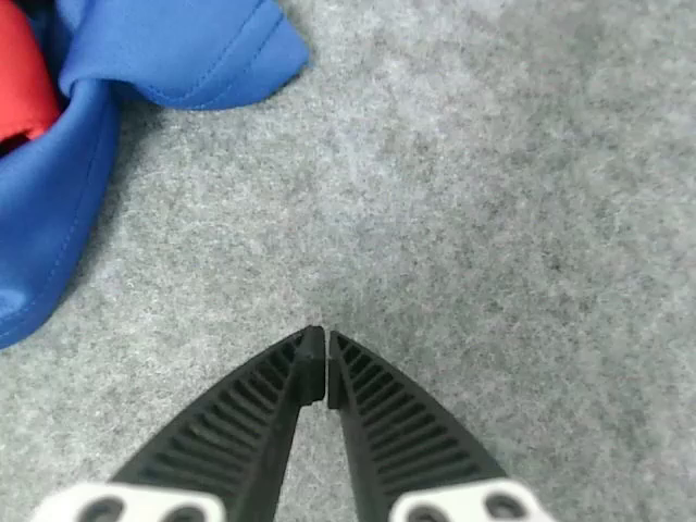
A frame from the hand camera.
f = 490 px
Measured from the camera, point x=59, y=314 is 17.1 cm away.
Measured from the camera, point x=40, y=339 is 17.1 cm away.
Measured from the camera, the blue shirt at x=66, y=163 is 15.9 cm away.
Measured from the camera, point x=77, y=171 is 16.2 cm away.
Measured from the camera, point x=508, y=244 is 15.4 cm away.
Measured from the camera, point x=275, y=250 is 16.4 cm away.
